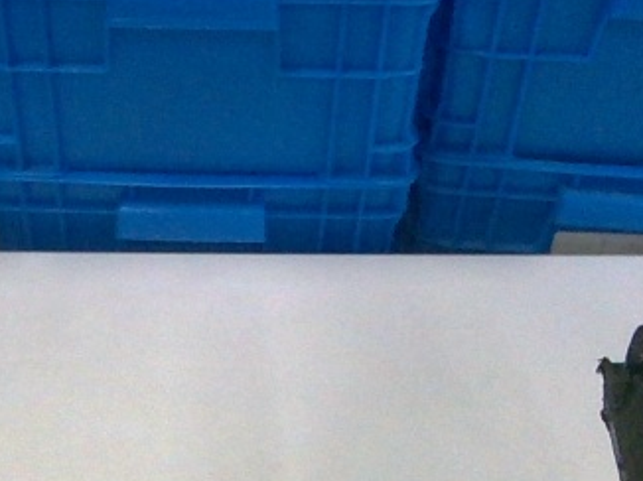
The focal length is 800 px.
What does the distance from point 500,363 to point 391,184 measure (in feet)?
0.462

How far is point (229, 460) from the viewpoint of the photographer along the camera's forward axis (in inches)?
16.21

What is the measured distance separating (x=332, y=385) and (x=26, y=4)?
0.293 m

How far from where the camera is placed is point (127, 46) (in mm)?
485

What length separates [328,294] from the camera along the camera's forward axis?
53.0 cm

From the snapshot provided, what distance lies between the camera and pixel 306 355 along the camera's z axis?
0.482m

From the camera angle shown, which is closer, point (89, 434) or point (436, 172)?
point (89, 434)

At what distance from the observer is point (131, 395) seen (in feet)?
1.454

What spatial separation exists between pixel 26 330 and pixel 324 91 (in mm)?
241

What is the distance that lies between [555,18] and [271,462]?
340mm

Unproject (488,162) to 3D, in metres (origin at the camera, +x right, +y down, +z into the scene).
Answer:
(0.118, -0.057, 0.589)

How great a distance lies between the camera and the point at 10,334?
473 millimetres

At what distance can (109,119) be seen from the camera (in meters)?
0.514

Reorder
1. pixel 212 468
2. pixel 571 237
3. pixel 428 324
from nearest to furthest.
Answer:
1. pixel 212 468
2. pixel 428 324
3. pixel 571 237

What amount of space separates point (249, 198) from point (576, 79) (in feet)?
0.782

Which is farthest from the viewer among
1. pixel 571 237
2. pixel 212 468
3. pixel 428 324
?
pixel 571 237

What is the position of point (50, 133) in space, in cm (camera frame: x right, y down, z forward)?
(-18.2, -7.2, 51.6)

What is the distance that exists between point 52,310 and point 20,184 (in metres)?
0.100

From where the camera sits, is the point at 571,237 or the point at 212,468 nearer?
the point at 212,468

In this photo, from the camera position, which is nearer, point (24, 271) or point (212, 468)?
point (212, 468)

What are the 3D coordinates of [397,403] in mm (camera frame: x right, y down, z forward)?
(40, 90, 456)

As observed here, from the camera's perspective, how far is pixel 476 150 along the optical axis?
0.591 m

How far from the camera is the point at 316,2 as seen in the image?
0.477 metres
